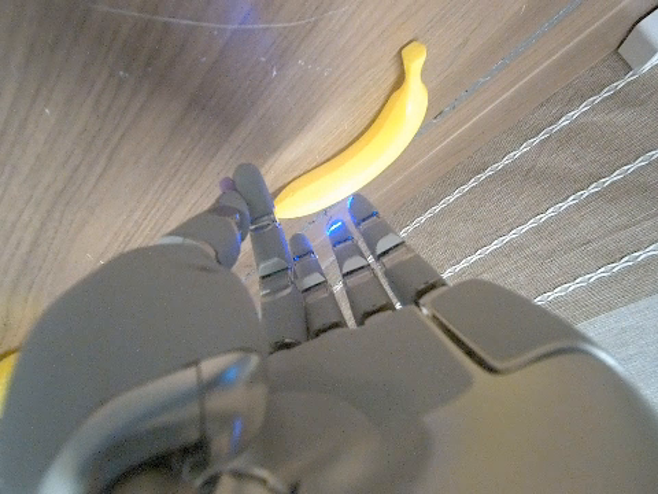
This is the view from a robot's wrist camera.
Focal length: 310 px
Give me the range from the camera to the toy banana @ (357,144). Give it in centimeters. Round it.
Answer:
27
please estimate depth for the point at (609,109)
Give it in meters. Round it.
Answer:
0.50
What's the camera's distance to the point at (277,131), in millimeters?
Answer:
223
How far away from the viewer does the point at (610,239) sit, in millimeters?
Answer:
491
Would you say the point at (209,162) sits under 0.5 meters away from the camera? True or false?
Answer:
True
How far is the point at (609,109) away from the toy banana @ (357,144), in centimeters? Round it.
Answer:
49
